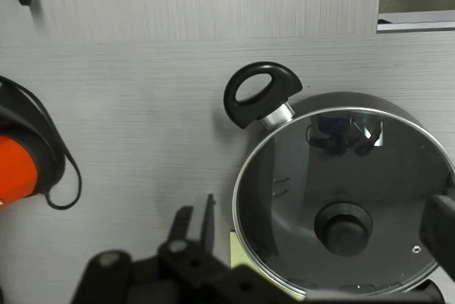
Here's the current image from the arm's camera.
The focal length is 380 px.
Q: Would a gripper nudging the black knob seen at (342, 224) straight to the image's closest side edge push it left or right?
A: Right.
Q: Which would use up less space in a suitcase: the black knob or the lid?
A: The black knob.
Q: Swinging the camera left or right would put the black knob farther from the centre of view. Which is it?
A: Left.
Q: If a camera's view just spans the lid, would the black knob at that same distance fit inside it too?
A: Yes.
